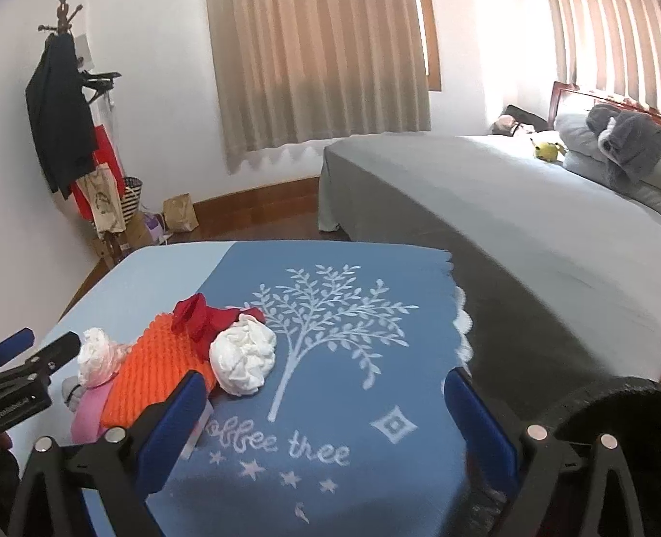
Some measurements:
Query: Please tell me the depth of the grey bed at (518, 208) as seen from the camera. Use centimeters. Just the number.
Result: 62.3
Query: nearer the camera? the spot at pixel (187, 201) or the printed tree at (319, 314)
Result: printed tree at (319, 314)
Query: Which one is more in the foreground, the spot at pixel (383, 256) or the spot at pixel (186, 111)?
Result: spot at pixel (383, 256)
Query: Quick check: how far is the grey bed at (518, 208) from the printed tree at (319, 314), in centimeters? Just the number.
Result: 60.6
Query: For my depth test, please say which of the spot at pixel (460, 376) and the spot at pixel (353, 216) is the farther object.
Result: spot at pixel (353, 216)
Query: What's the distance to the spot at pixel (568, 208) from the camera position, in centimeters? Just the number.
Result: 61.6
